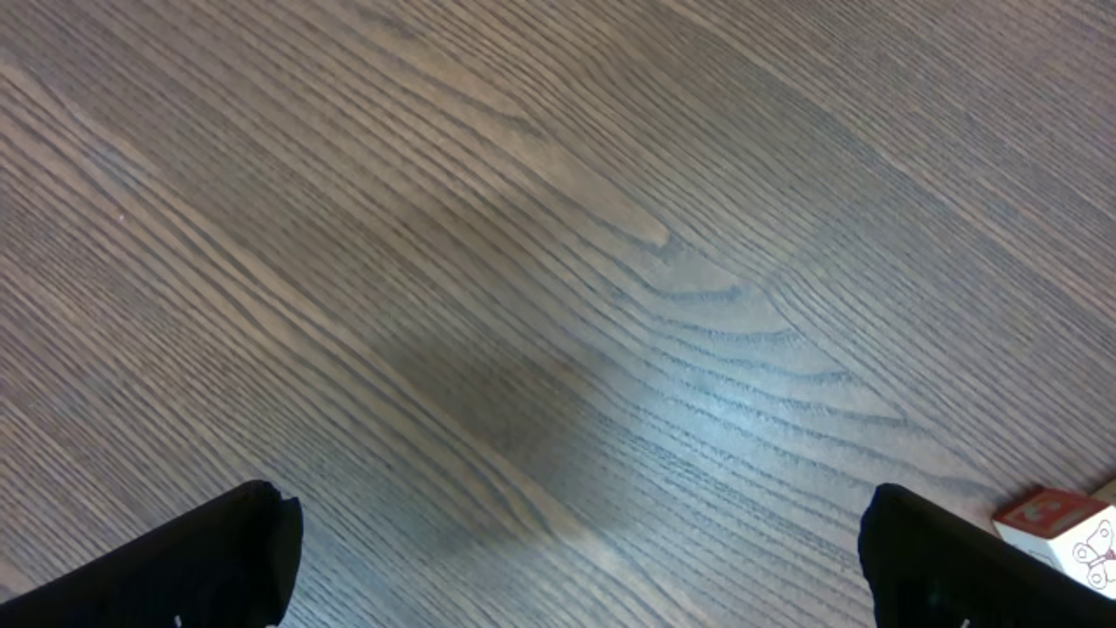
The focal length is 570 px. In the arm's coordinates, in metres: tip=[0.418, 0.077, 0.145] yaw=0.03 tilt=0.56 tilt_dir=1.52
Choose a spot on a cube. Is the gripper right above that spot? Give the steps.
Cube: at (1059, 522)
Spot straight below the gripper: (541, 427)
Offset right in the image: about 0.206 m
Offset up in the image: about -0.035 m
Image right, in the arm's axes = (cos(yaw), sin(yaw)) = (cos(0.03), sin(0.03)) = (1.000, 0.030)
Image up, in the arm's axes = (-sin(yaw), cos(yaw)) = (-0.030, 1.000)
Move = offset right * image right + offset up * image up = 0.206 * (1.000, 0.030) + (-0.035) * (-0.030, 1.000) = (0.207, -0.029) m
Target = tip + move = (0.418, 0.077) + (0.207, -0.029) = (0.625, 0.048) m
Distance to move = sqrt(0.207^2 + (-0.029)^2) = 0.209 m
Lined up (within 0.02 m)? 0.209 >= 0.02, so no
